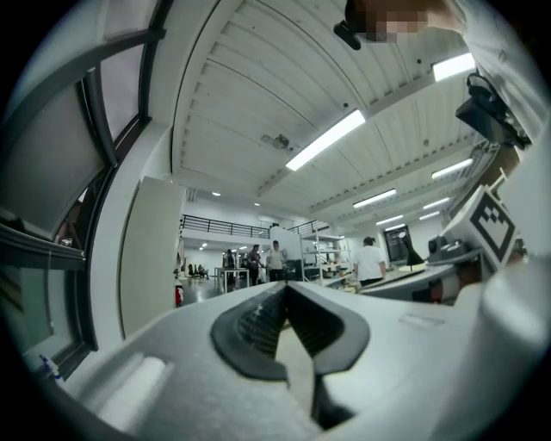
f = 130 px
### Does the camera see the surface at <326, 188> at a greater distance than the surface at <312, 141>?
Yes

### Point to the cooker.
Cooker not visible

### What's the camera depth reading for the ceiling at <258, 102>? Report lengths in metres. Roughly is fine. Number only.
1.2

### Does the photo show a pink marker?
No

### Of the surface at <324, 173> and the surface at <399, 200>, which is a longer way from the camera?
surface at <399, 200>

